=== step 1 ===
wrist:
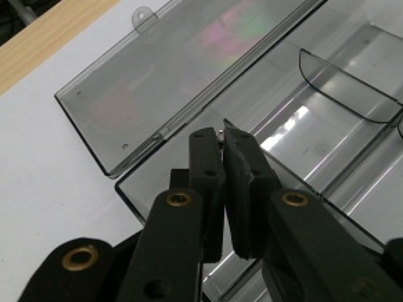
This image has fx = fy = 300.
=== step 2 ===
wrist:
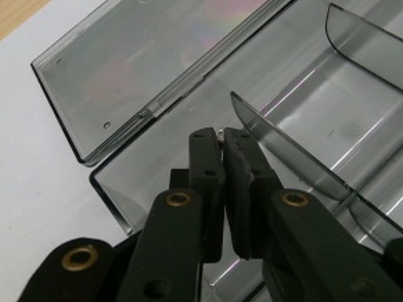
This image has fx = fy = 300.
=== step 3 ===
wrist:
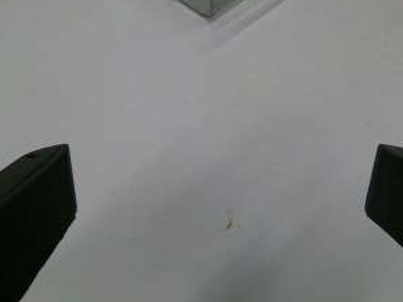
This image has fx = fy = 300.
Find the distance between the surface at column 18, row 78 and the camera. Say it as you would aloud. Two hundred thirty-five millimetres.
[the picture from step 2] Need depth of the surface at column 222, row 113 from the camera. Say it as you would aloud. One hundred forty-eight millimetres.
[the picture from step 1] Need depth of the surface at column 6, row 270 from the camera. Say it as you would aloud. One hundred seventy-one millimetres.
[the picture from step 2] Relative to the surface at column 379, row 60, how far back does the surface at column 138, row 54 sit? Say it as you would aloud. Forty-three millimetres.
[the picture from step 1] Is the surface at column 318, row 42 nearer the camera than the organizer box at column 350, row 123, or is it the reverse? The organizer box at column 350, row 123.
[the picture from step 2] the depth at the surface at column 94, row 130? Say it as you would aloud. One hundred sixty-two millimetres.
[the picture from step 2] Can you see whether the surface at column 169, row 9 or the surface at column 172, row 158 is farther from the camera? The surface at column 169, row 9.
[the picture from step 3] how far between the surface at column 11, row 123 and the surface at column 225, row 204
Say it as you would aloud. One hundred sixty-five millimetres.
